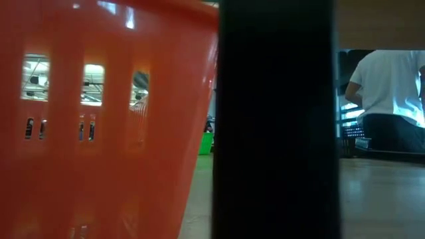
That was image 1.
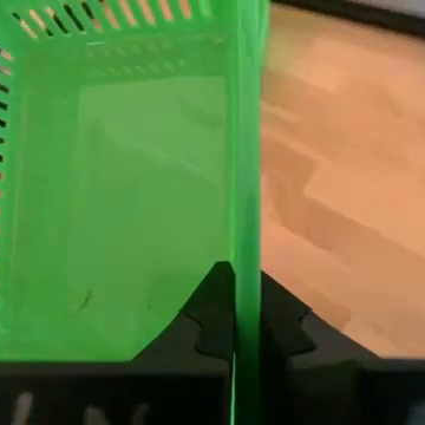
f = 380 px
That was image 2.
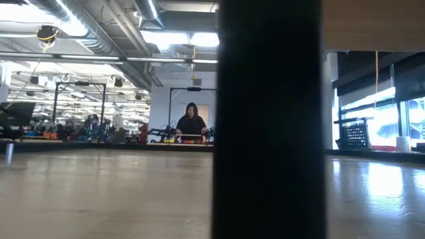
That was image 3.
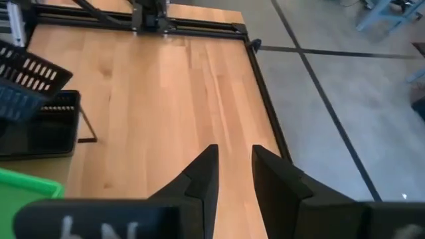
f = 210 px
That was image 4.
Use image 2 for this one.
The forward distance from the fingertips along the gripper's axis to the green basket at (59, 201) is 8.6 cm.
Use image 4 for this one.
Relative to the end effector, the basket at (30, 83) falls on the left.
